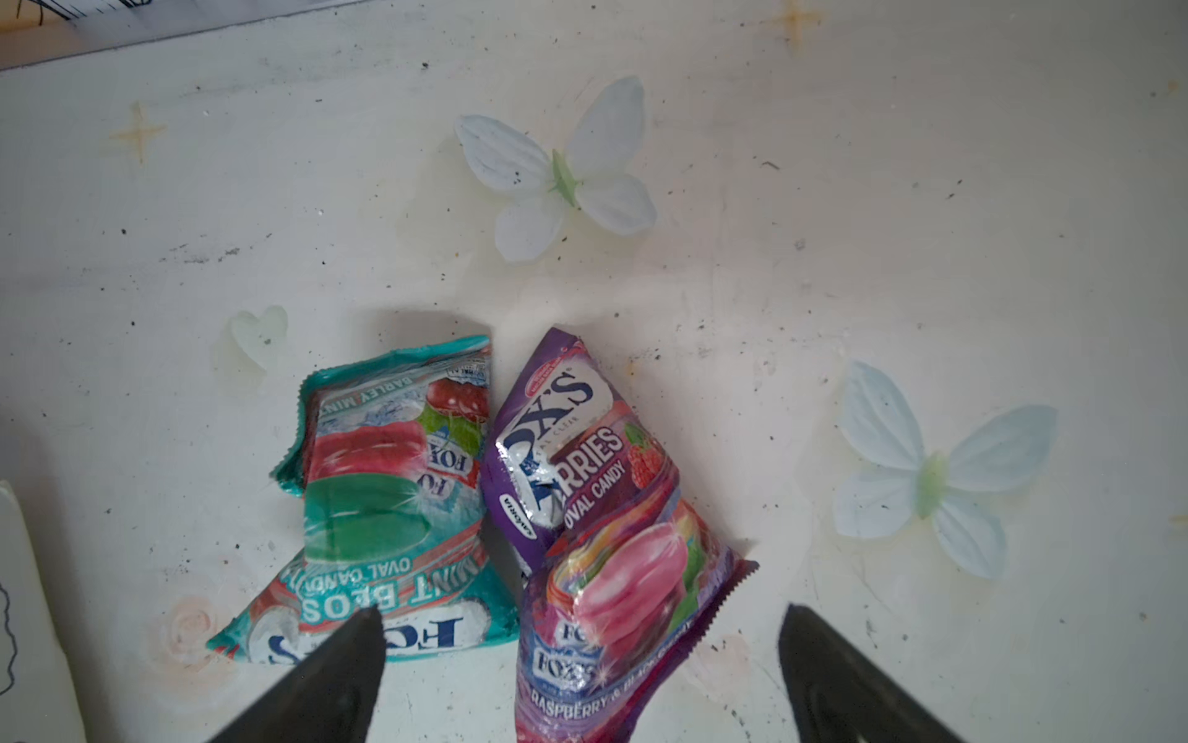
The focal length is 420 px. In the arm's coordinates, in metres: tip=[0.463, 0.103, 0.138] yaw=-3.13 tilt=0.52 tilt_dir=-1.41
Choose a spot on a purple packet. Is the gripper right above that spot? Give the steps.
Purple packet: pixel (604, 515)
Spot straight below the gripper: (589, 562)
Gap right in the picture ≈ 0.005 m
Gap up in the picture ≈ 0.013 m
Picture right, in the arm's axes = (cos(yaw), sin(yaw)) = (cos(-3.13), sin(-3.13)) = (-1.000, -0.012)
Picture up, in the arm's axes = (-sin(yaw), cos(yaw)) = (0.012, -1.000)
Move = gap right × picture right + gap up × picture up = 0.005 × (-1.000, -0.012) + 0.013 × (0.012, -1.000) = (-0.005, -0.013) m
Target = tip + move = (0.463, 0.103) + (-0.005, -0.013) = (0.458, 0.090) m
Length of the move = √((-0.005)² + (-0.013)²) = 0.014 m
Lined up (within 0.02 m)? 0.014 < 0.02, so yes
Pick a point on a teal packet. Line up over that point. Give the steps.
Teal packet: pixel (385, 508)
Spot straight below the gripper: (589, 562)
Gap right in the picture ≈ -0.081 m
Gap up in the picture ≈ 0.012 m
Picture right, in the arm's axes = (cos(yaw), sin(yaw)) = (cos(-3.13), sin(-3.13)) = (-1.000, -0.012)
Picture up, in the arm's axes = (-sin(yaw), cos(yaw)) = (0.012, -1.000)
Move = gap right × picture right + gap up × picture up = -0.081 × (-1.000, -0.012) + 0.012 × (0.012, -1.000) = (0.081, -0.011) m
Target = tip + move = (0.463, 0.103) + (0.081, -0.011) = (0.544, 0.092) m
Length of the move = √(0.081² + (-0.011)²) = 0.082 m
Lined up before moving (within 0.02 m)? 0.082 ≥ 0.02, so no
